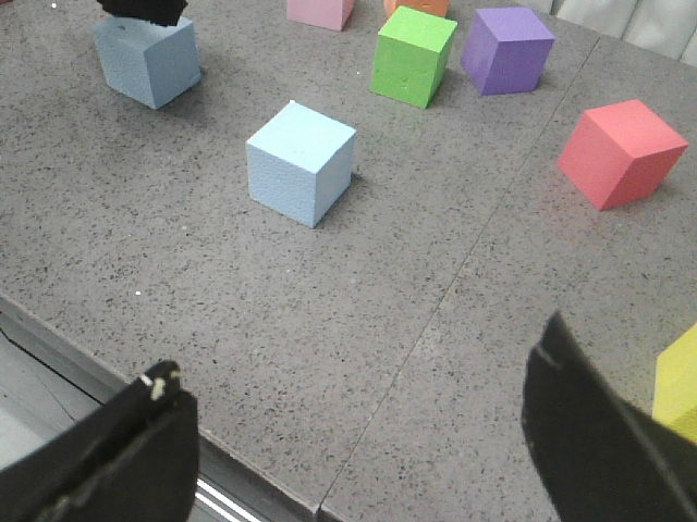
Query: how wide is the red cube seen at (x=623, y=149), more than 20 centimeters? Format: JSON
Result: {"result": false}
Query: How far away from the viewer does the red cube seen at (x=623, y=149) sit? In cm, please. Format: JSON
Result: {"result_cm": 42.2}
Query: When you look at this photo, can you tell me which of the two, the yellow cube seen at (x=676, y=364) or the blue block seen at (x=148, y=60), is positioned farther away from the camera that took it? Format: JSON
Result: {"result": "blue block"}
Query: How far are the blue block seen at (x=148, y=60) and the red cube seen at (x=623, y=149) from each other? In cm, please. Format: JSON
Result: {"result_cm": 39.1}
